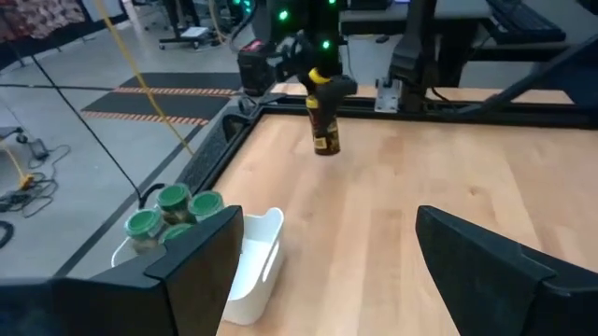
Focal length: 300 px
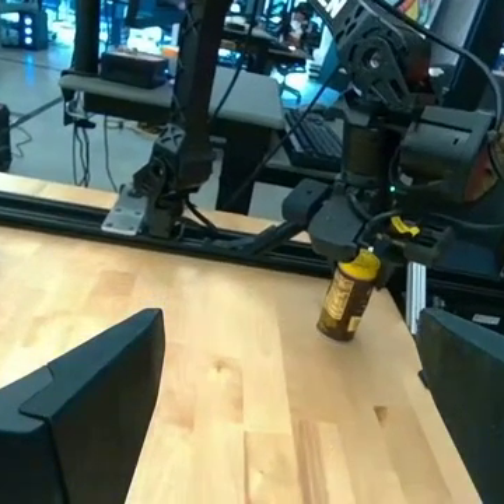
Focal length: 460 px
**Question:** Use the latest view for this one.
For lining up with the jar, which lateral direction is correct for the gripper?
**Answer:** right

